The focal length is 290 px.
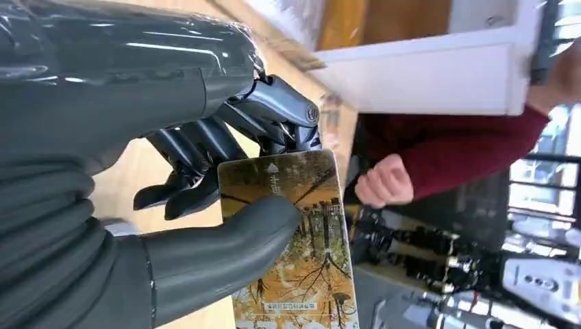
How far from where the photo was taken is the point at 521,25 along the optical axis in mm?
233

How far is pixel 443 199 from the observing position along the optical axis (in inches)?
32.38

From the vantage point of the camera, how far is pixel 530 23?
229mm

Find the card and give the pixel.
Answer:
(294,240)

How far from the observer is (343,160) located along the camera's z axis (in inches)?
19.81

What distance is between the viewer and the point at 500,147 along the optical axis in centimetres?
52.8
